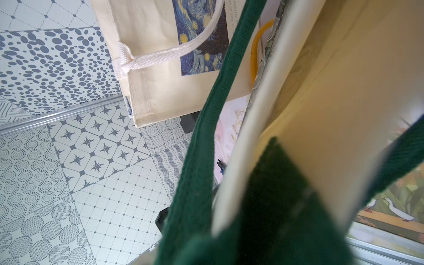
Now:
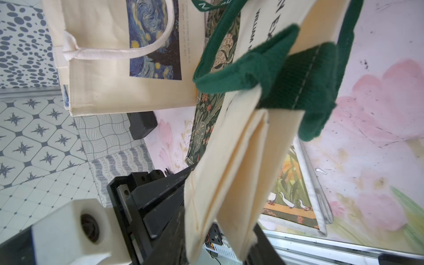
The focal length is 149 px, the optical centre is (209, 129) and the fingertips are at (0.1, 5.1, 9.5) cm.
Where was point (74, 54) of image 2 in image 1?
[131, 65]
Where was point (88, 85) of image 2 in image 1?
[146, 94]
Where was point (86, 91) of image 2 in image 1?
[145, 100]
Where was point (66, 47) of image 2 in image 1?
[123, 60]
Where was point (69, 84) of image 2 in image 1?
[130, 96]
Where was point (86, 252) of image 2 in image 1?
out of view
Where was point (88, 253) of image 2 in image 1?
out of view
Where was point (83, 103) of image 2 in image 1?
[144, 113]
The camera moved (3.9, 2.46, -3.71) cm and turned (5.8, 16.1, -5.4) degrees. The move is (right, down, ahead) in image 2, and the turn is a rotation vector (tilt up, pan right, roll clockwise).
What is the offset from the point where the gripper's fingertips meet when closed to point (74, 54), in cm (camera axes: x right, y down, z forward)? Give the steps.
Match in image 1: (131, 65)
Lens distortion: small
Corrected for the turn = (131, 65) rotated by (-5.8, -16.1, 5.4) degrees = (80, 61)
Disparity in y = 61 - 54 = 7 px, too small to triangulate
Estimated depth: about 19.7 cm
Right of the camera: about -18.0 cm
Down from the camera: about -9.4 cm
Offset = (right, down, depth) - fingertips = (-18.0, -9.4, 19.7) - (0.1, 5.1, 9.5) = (-18.1, -14.5, 10.2) cm
Between the fingers? no
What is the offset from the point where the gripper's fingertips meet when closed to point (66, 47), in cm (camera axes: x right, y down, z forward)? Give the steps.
Match in image 1: (123, 60)
Lens distortion: small
Corrected for the turn = (123, 60) rotated by (-5.8, -16.1, 5.4) degrees = (70, 53)
Disparity in y = 53 - 47 = 6 px, too small to triangulate
Estimated depth: about 19.3 cm
Right of the camera: about -18.7 cm
Down from the camera: about -10.0 cm
Offset = (right, down, depth) - fingertips = (-18.7, -10.0, 19.3) - (0.1, 5.1, 9.5) = (-18.8, -15.1, 9.8) cm
Between the fingers? no
